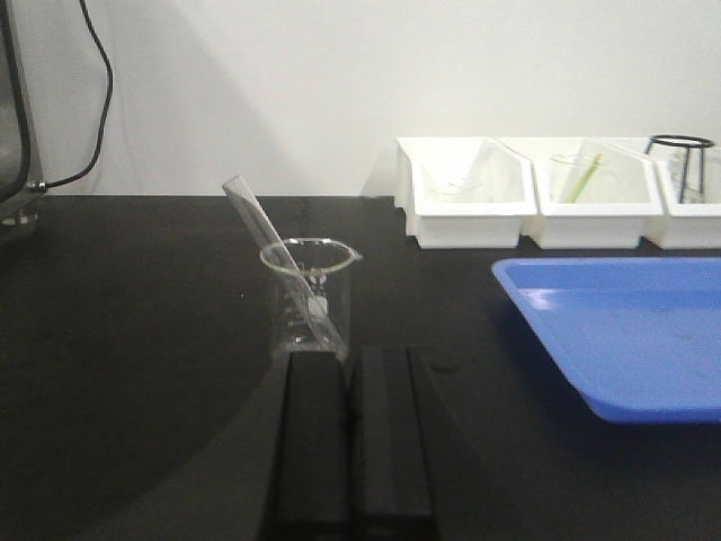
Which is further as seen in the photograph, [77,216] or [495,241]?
[77,216]

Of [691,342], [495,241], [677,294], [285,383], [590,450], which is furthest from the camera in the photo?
[495,241]

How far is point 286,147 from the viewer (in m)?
0.949

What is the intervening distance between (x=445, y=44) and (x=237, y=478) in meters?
0.917

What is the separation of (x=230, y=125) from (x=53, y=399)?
0.596m

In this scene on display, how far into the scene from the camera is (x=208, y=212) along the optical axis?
87.4 centimetres

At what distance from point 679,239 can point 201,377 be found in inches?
24.91

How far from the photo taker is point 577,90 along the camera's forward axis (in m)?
0.933

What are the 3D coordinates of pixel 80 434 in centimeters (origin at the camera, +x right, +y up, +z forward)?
(-18.6, -13.0, 39.6)

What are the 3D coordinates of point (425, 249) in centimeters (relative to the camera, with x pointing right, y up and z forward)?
(10.5, 0.0, 73.2)

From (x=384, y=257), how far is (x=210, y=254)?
22.3 cm

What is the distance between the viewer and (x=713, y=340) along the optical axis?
1.680 ft

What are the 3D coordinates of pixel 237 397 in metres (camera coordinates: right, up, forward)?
(-0.085, -0.115, 0.436)

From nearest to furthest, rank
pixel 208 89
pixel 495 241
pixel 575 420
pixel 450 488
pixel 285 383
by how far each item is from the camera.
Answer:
1. pixel 450 488
2. pixel 285 383
3. pixel 575 420
4. pixel 495 241
5. pixel 208 89

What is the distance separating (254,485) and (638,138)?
0.992 meters

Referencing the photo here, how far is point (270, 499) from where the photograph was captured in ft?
0.234

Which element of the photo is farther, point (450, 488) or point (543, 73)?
point (543, 73)

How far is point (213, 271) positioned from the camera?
2.178 feet

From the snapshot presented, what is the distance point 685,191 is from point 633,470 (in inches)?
22.76

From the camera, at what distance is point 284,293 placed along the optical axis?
0.454 metres

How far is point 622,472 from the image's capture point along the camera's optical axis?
36.7 centimetres

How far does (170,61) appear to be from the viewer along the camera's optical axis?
896 mm

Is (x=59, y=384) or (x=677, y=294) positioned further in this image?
(x=677, y=294)
